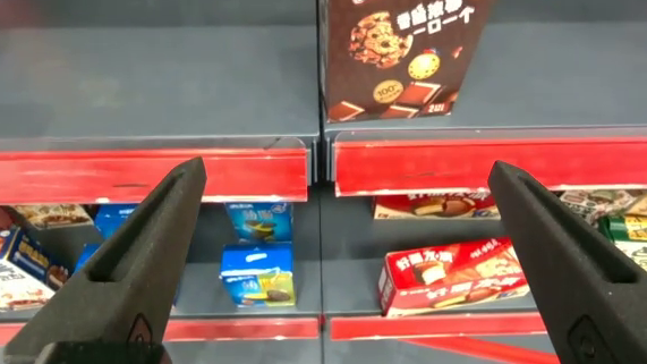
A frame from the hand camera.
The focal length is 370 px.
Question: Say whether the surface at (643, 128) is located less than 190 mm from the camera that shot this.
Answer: no

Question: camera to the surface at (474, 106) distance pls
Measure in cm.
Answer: approximately 27.3 cm

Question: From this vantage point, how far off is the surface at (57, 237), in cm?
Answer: approximately 65.7 cm

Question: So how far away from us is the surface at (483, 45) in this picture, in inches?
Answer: approximately 12.4 in

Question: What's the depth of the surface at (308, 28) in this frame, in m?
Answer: approximately 0.352 m

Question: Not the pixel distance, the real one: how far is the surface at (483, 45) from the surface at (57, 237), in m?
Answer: approximately 0.735 m

